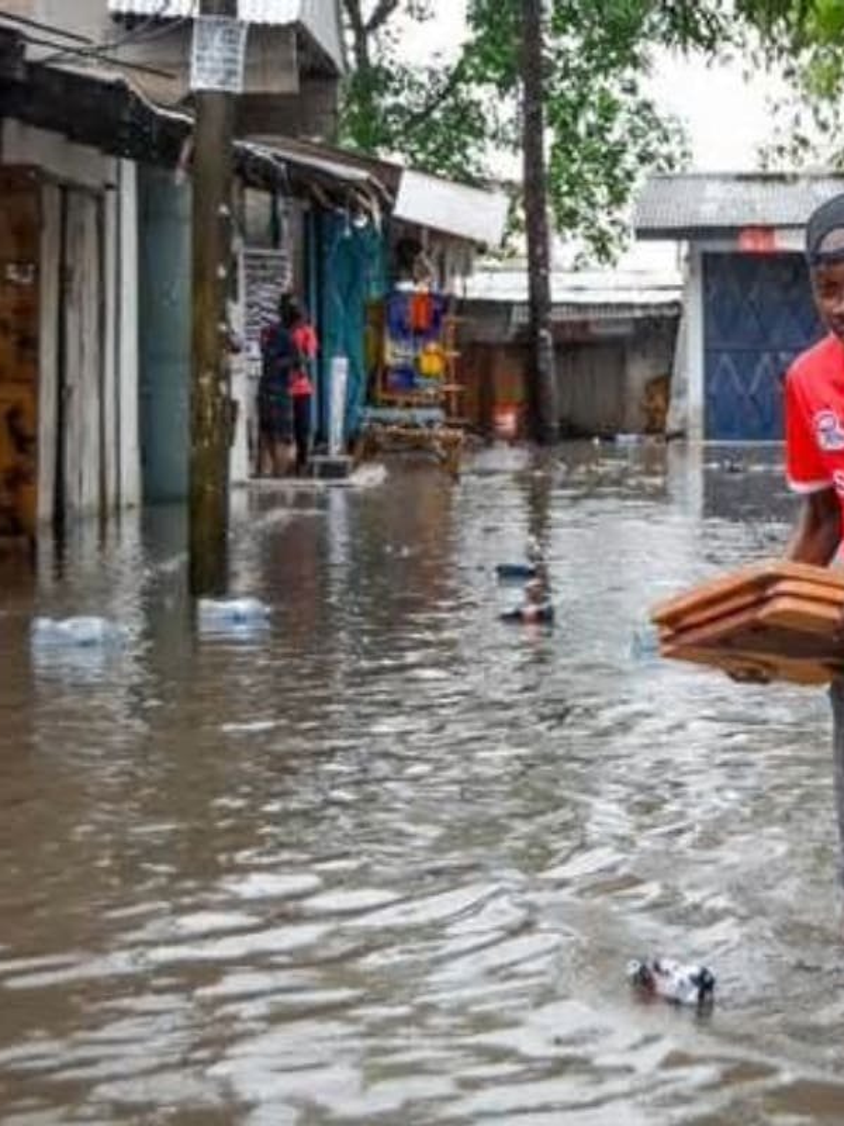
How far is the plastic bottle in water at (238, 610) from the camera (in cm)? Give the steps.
Opposite edges: (197, 612), (269, 611)
Actual span: about 34.6 cm
Span in the image = sqrt((269 - 197)^2 + (612 - 611)^2) = 72 px
Focal length: about 2800 px
Distance = focal length * actual span / span in the image = 2800 * 34.6 / 72 = 1345.6 cm
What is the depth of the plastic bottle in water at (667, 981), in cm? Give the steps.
Opposite edges: (627, 973), (715, 991)
Actual span: about 19.4 cm
Span in the image = sqrt((715 - 627)^2 + (991 - 973)^2) = 90 px
Distance = focal length * actual span / span in the image = 2800 * 19.4 / 90 = 603.6 cm
